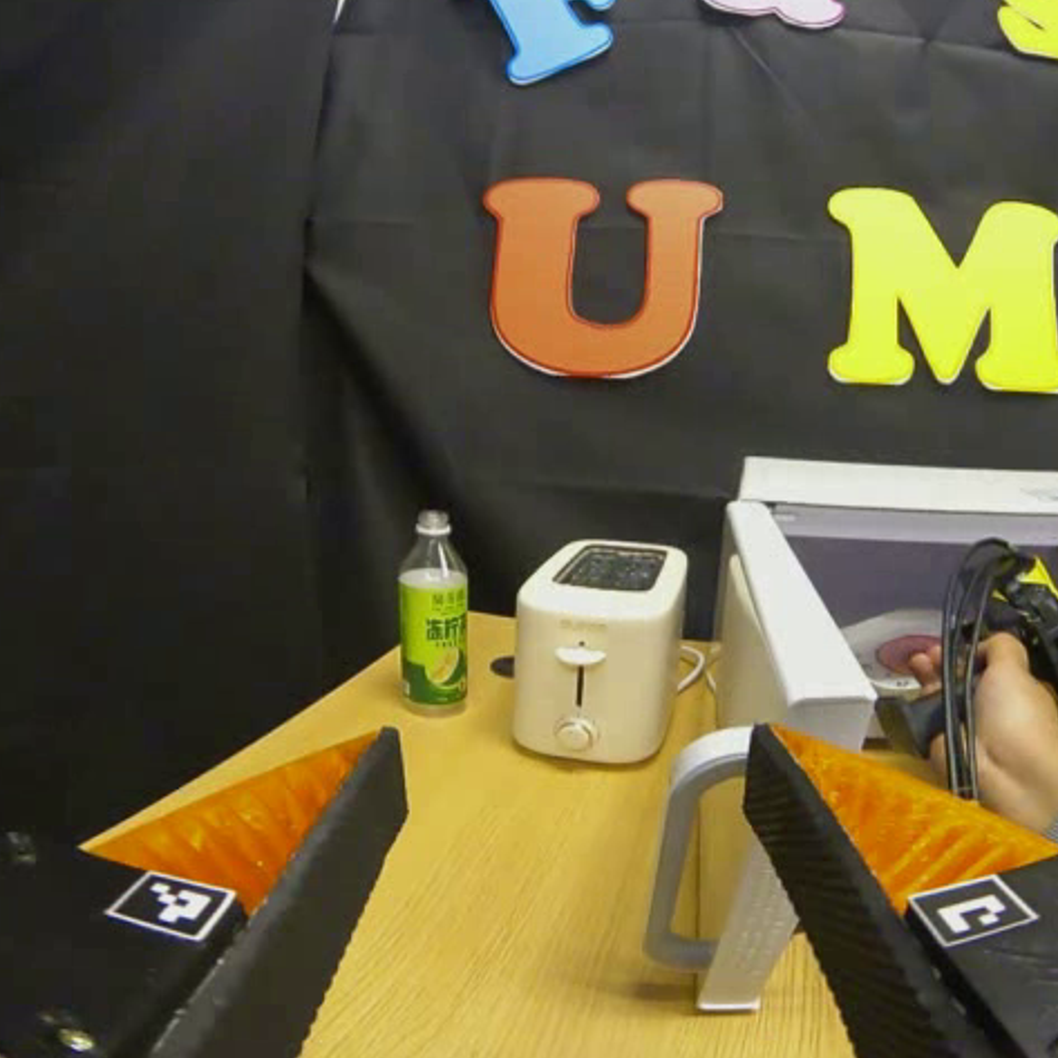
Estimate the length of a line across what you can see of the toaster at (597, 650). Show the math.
Actual span ≈ 12.0 cm
Edge pixels: (518, 642), (676, 658)
Span in the image = √((676 - 518)² + (658 - 642)²) = 159 px
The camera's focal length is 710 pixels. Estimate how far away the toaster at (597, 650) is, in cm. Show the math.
Distance = focal length · actual span / span in the image = 710 · 12.0 / 159 = 53.6 cm
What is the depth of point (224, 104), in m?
0.77
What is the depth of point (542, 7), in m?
0.92
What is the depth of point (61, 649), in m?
0.61
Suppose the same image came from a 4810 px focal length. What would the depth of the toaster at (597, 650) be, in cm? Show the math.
Distance = focal length · actual span / span in the image = 4810 · 12.0 / 159 = 363.0 cm
